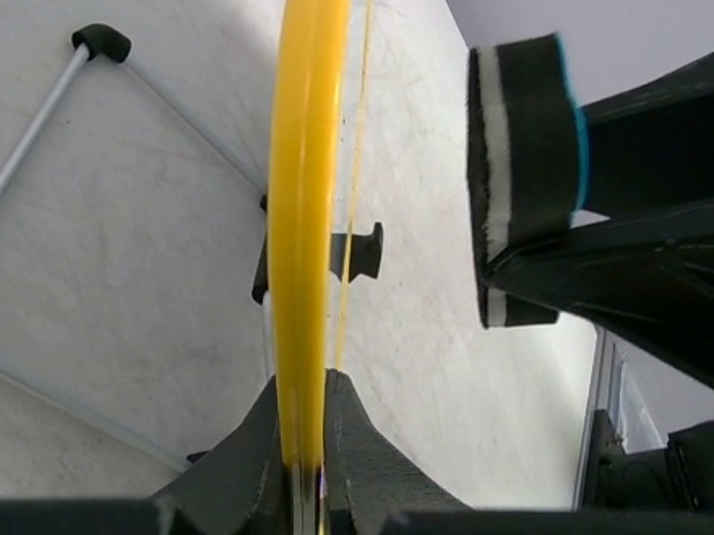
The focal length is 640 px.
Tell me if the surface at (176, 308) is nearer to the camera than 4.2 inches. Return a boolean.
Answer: False
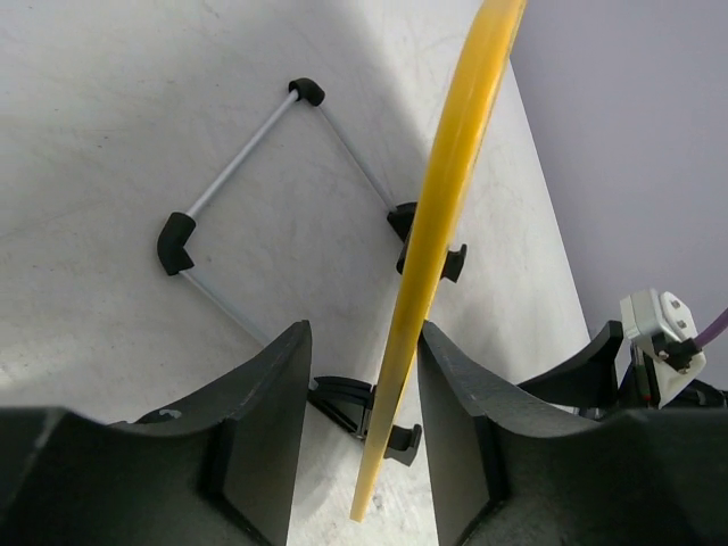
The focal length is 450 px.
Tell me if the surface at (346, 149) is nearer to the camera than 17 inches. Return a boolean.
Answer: True
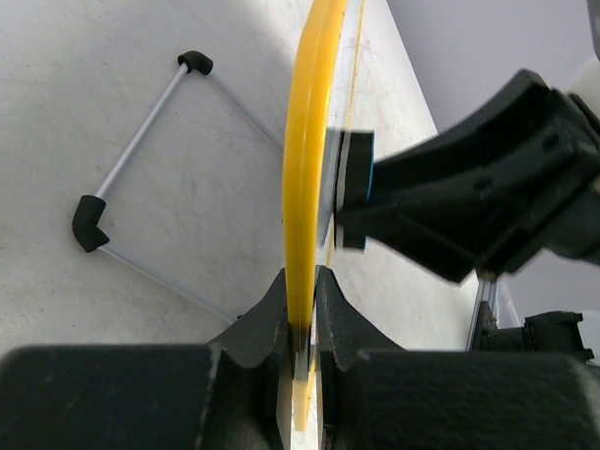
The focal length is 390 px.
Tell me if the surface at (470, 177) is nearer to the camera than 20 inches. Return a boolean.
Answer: True
